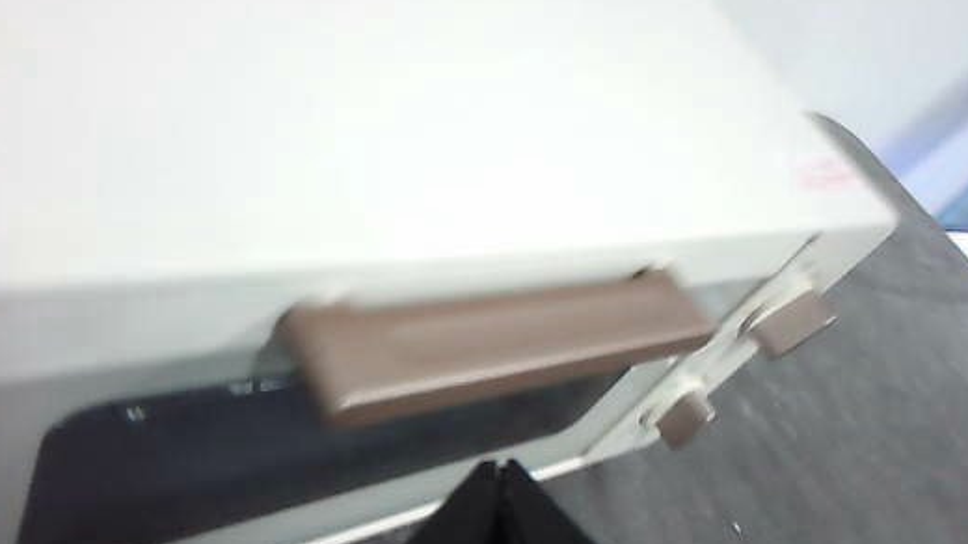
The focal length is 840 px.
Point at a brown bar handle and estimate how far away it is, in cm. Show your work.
Position in the image: (494, 341)
Edges: (490, 291), (501, 395)
Size in pixels = √((501 − 490)² + (395 − 291)²) = 105 px
Physical size ≈ 2.7 cm
Depth = focal length × physical size / size in pixels = 840 × 2.7 / 105 = 21.6 cm
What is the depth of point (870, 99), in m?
1.119
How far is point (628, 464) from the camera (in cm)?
49.0
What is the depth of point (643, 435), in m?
0.436
